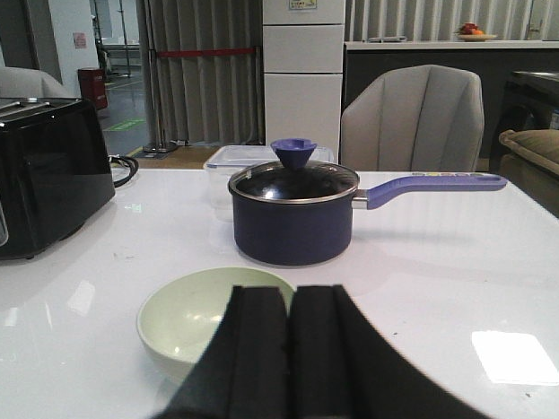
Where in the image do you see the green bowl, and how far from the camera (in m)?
column 189, row 318, 0.439 m
